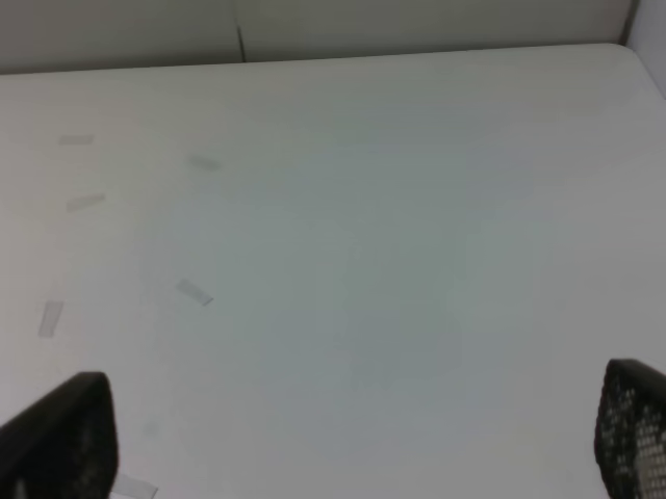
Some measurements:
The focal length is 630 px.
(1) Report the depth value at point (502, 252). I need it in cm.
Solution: 48 cm.
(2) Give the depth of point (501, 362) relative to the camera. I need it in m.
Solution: 0.42 m.
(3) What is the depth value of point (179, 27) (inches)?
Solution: 26 in.
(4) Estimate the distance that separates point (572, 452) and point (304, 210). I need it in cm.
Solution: 26 cm.
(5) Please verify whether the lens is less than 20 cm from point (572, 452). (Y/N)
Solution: N.
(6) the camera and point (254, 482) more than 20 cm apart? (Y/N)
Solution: Y.
